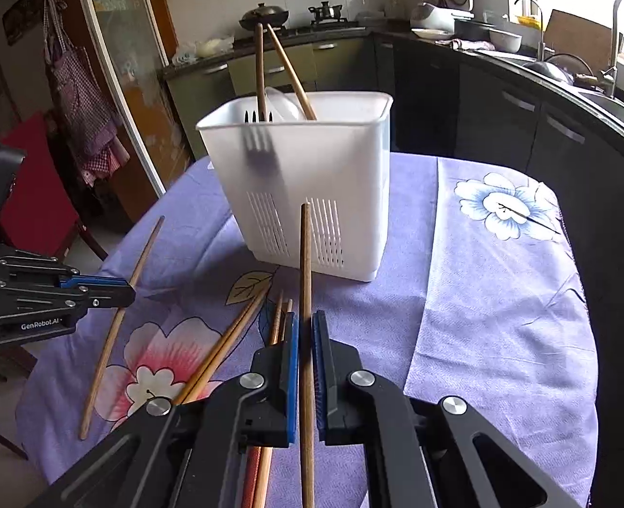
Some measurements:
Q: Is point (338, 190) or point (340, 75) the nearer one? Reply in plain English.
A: Pretty sure it's point (338, 190).
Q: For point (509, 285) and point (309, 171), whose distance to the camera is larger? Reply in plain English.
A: Point (509, 285), I'd say.
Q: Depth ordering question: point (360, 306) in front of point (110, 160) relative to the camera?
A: yep
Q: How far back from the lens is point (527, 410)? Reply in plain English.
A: Approximately 16.3cm.
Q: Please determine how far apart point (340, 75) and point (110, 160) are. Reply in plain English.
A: They're about 137.8cm apart.
